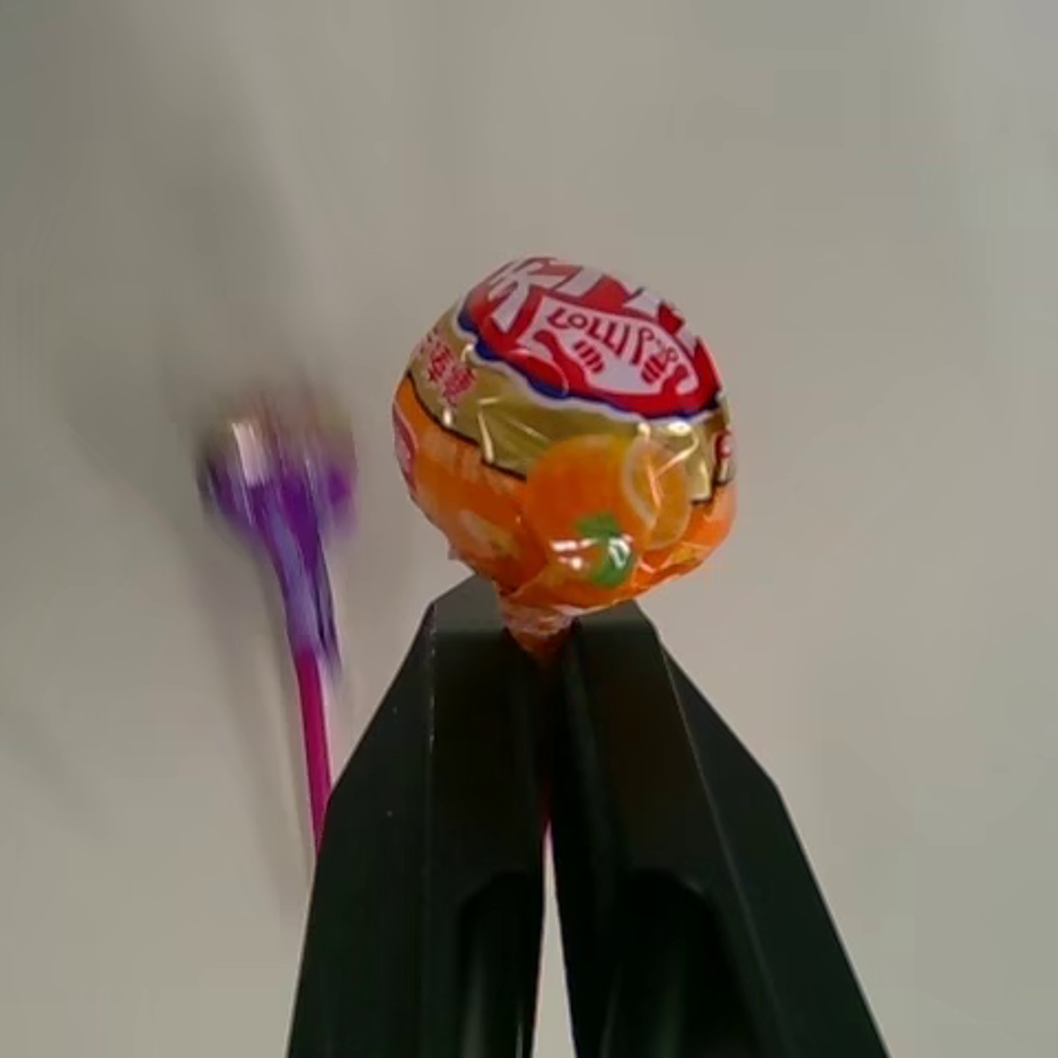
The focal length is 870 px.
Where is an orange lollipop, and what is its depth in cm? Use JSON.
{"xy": [563, 441], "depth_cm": 6.7}
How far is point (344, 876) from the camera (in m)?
0.06
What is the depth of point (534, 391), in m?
0.07
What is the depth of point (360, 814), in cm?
6.4
